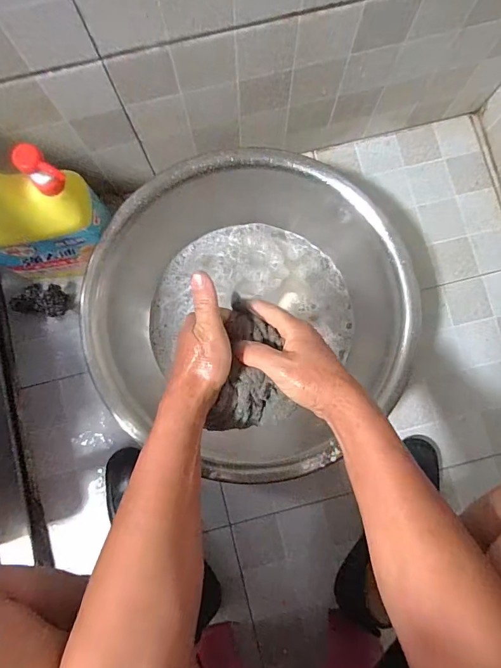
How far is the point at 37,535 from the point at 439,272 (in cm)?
79.2

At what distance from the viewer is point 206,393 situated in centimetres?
38.9

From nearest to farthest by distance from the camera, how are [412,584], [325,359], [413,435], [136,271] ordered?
[412,584]
[325,359]
[136,271]
[413,435]

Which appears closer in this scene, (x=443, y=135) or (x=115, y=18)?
(x=115, y=18)

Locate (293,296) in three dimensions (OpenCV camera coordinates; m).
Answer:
(0.073, -0.064, 0.690)

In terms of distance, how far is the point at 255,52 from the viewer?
19.17 inches

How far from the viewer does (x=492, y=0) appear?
495 millimetres

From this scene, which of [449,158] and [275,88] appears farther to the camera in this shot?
[449,158]

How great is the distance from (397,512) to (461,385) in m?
0.461

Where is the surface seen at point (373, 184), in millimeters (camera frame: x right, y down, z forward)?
(218, -265, 723)

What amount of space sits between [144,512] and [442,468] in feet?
1.778

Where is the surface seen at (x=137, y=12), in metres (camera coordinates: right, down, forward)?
(-0.113, -0.319, 0.404)

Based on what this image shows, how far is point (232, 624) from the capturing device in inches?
24.72

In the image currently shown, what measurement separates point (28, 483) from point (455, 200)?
869 millimetres

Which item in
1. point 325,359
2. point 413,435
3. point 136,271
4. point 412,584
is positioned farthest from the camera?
point 413,435

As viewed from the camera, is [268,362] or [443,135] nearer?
[268,362]

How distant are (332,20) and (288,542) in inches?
28.60

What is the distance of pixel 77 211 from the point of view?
0.515 meters

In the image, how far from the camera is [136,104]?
52.1 cm

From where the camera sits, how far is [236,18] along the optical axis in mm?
435

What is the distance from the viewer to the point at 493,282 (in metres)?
0.704

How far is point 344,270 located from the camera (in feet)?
2.238

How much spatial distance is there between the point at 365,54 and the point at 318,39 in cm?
8.1
